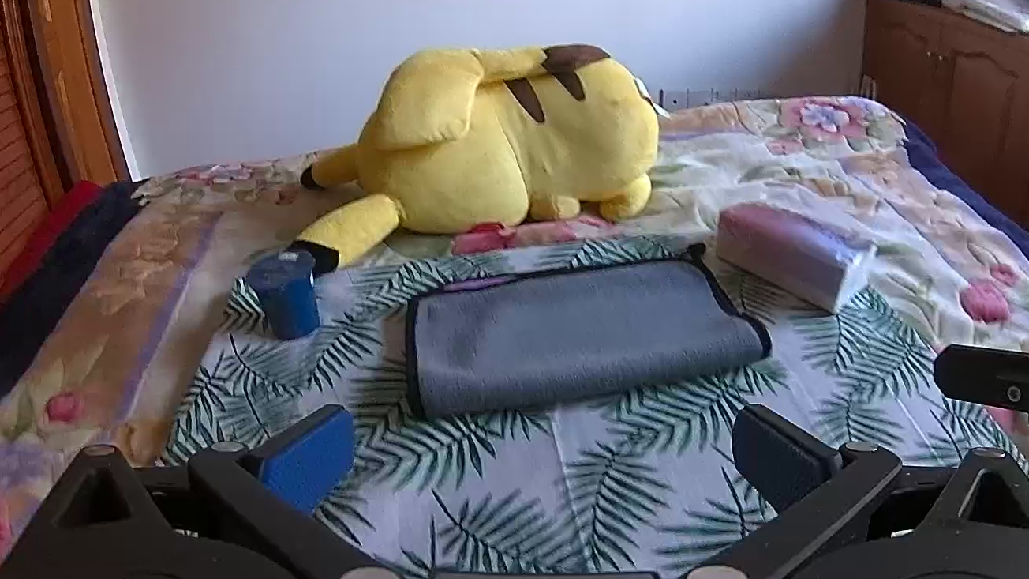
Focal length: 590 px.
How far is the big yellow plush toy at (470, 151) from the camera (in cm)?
71.2
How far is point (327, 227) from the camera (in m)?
0.613
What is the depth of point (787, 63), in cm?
168.6
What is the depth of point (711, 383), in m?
0.446
